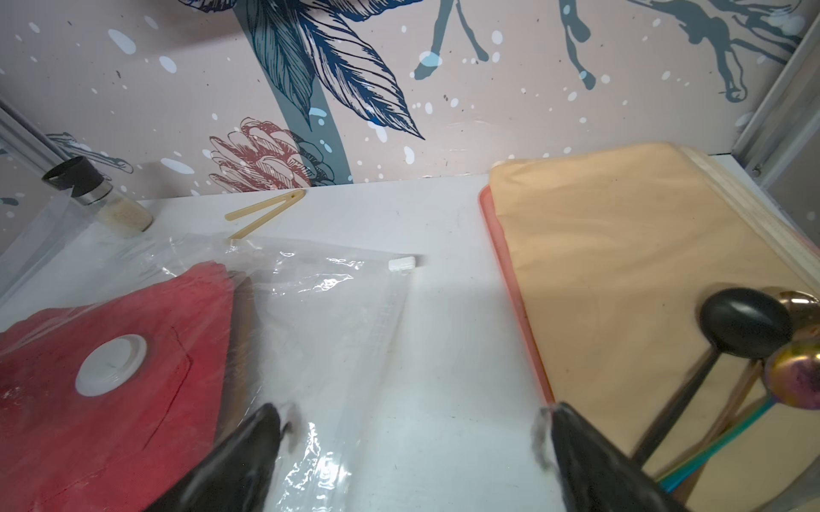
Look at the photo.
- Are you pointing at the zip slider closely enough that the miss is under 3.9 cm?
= no
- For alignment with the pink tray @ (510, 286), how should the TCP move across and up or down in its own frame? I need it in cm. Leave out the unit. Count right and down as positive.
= 10.4, 8.0
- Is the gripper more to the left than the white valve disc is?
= no
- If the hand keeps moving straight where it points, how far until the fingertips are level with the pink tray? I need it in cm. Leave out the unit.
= 20.0
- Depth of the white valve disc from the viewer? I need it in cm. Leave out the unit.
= 25.8
